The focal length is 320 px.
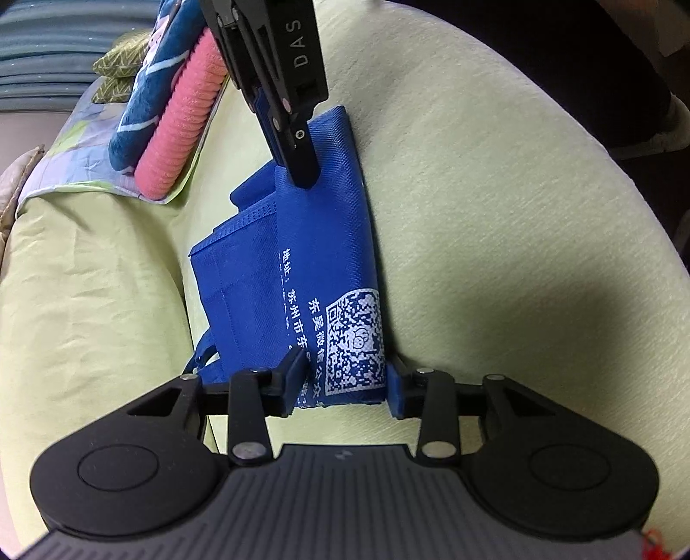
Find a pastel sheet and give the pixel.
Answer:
(65, 142)

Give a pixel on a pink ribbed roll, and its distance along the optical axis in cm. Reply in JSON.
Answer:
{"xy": [181, 125], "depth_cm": 49.7}

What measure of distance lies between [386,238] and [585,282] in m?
0.104

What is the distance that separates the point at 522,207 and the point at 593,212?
30 mm

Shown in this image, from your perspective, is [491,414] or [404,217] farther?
[404,217]

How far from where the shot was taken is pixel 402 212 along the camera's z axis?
16.2 cm

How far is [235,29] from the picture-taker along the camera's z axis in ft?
0.433

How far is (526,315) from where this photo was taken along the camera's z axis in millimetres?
112

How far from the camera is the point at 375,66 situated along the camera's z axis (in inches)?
7.02

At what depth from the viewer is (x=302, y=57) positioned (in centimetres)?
10.8

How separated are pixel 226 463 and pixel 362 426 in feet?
0.456

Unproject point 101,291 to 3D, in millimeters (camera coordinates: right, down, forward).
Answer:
(-447, 22, 454)

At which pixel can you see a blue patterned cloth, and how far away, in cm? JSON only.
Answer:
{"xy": [147, 99], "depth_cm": 44.9}

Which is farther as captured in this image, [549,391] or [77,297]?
[77,297]

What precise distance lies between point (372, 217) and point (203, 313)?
372 mm

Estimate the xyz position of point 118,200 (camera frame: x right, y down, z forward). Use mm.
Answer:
(-505, -172, 559)

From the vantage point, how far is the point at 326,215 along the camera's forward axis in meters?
0.180

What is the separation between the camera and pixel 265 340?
20.9 centimetres

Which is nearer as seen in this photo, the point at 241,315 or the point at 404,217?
the point at 404,217

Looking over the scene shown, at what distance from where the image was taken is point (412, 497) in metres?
0.046
